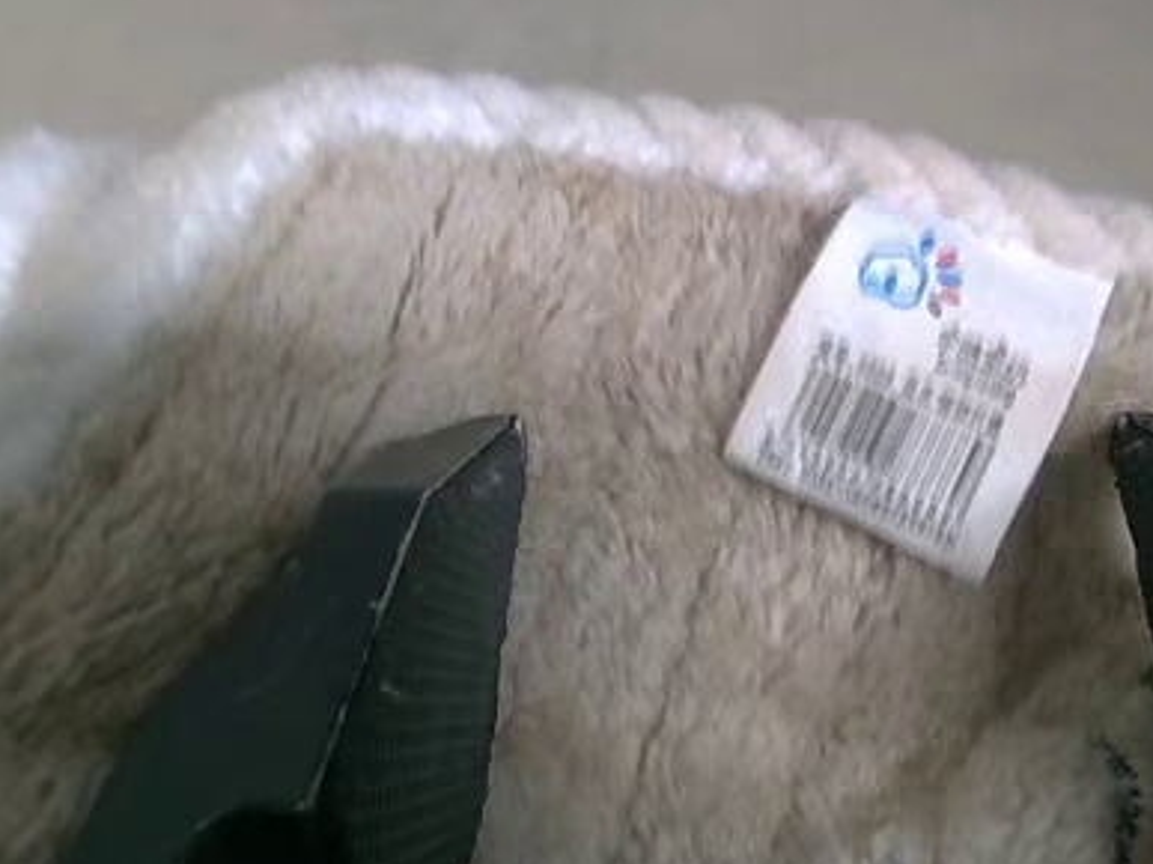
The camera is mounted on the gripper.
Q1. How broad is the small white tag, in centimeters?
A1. Approximately 2.6 cm.

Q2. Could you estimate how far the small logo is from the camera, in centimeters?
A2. Approximately 11.1 cm.

